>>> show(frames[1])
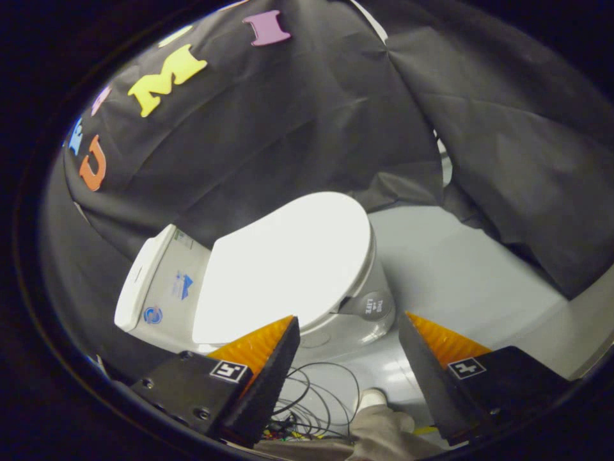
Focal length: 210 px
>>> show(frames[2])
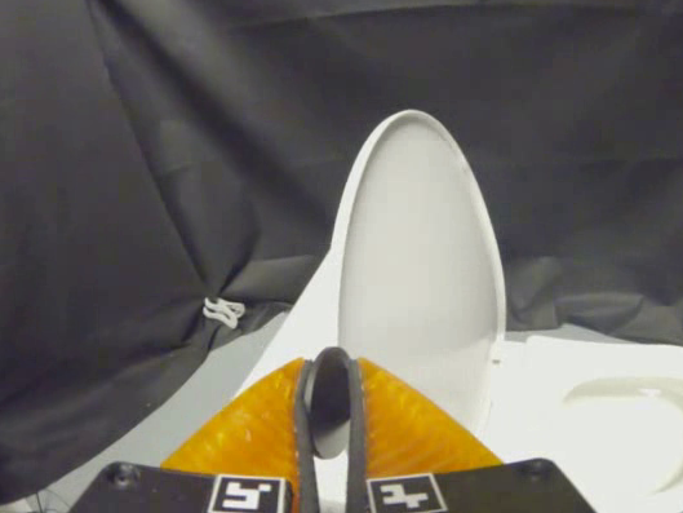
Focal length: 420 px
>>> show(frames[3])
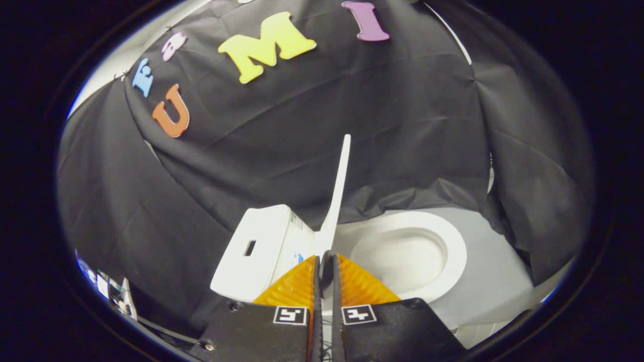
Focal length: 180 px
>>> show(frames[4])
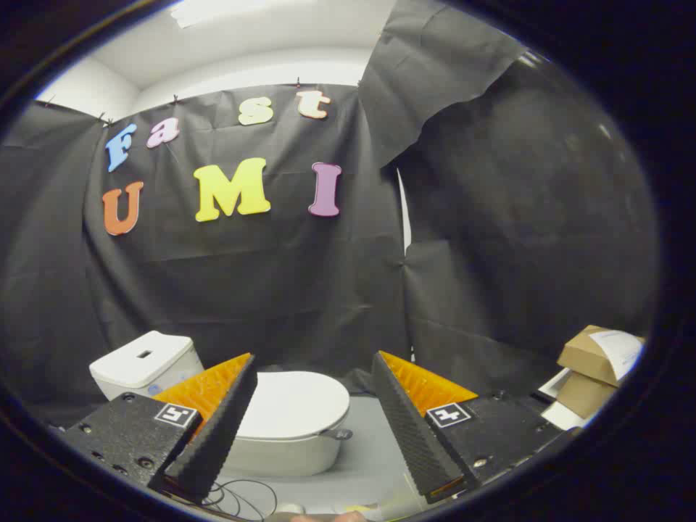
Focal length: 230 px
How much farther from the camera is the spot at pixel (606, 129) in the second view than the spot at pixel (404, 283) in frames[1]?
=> 9.8 centimeters
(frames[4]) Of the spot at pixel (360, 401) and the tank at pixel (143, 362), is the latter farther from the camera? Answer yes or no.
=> no
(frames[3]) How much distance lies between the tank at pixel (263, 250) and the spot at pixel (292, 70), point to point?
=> about 80.4 centimeters
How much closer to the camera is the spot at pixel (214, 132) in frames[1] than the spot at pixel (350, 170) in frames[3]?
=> 29.2 centimeters
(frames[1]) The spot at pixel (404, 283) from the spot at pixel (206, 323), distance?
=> about 61.6 centimeters
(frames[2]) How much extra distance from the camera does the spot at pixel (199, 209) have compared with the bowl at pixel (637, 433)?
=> about 80.5 centimeters
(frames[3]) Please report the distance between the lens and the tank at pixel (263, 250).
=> about 42.9 centimeters
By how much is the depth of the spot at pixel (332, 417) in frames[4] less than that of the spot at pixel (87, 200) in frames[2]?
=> 47.4 centimeters
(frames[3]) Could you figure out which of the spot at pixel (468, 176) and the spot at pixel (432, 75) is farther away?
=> the spot at pixel (468, 176)
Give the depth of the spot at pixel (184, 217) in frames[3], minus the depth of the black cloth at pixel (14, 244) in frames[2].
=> 16.0 centimeters
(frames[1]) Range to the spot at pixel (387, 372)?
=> about 42.3 centimeters
